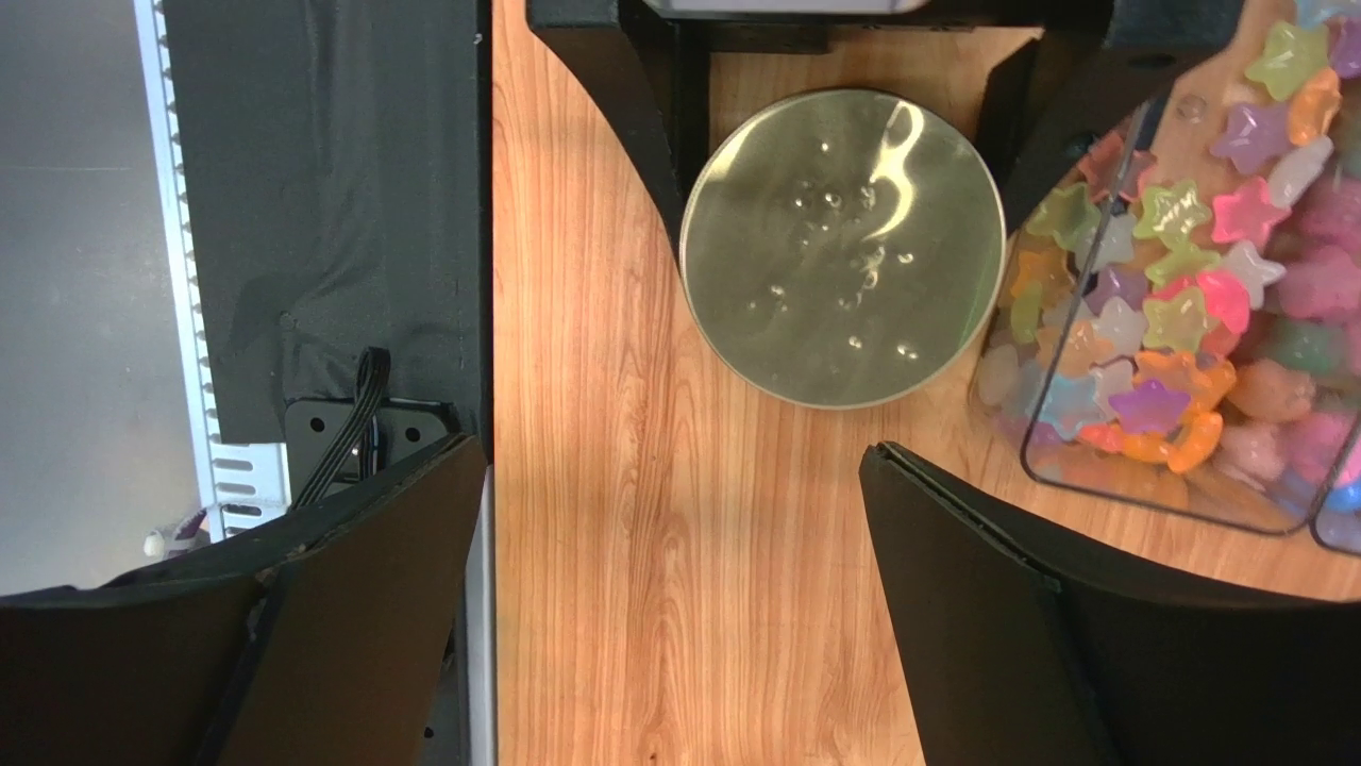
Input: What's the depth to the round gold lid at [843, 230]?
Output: 0.176 metres
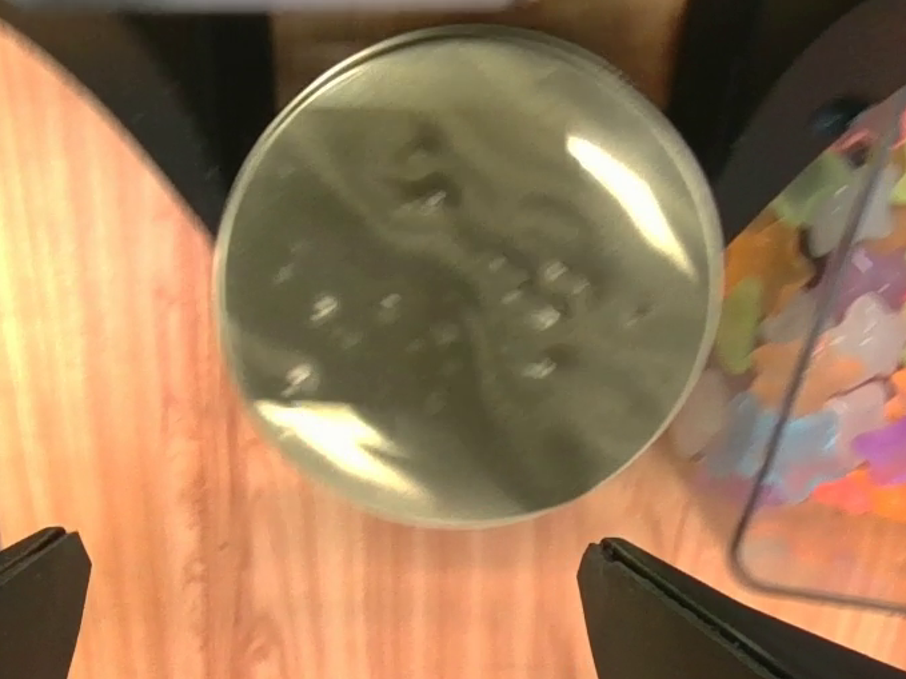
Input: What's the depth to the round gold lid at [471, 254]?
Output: 0.137 metres
